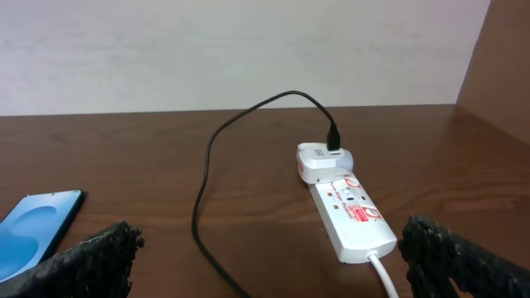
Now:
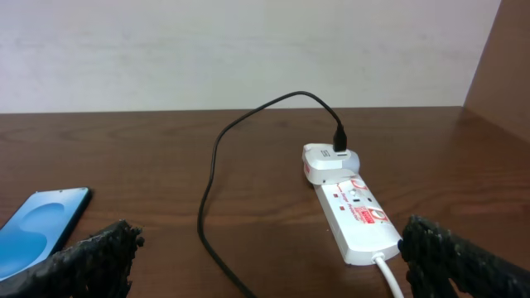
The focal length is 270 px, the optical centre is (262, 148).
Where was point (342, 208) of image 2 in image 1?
[336, 206]
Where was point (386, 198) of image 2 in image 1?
[380, 196]
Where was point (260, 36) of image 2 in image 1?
[253, 36]
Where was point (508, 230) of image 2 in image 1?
[499, 226]
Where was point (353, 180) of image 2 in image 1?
[346, 178]
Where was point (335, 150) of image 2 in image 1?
[329, 149]
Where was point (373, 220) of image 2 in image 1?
[366, 218]
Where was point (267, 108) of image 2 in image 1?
[260, 107]
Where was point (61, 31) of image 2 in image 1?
[52, 32]
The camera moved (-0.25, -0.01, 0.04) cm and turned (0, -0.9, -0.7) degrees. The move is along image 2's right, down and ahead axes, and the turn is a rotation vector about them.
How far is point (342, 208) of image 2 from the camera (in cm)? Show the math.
Same point in image 1: (336, 206)
Lens distortion: small
Without the rotation = (336, 206) rotated by (0, 0.9, 0.7) degrees = (340, 207)
Shift in x = 340 - 342 = -2 px, too small to triangulate
Depth ~ 31.5 cm
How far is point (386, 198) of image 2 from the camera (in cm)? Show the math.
Same point in image 1: (380, 196)
Lens distortion: small
Without the rotation = (380, 196) rotated by (0, 0.9, 0.7) degrees = (384, 198)
Shift in x = 384 - 386 = -2 px, too small to triangulate
Depth ~ 36.6 cm
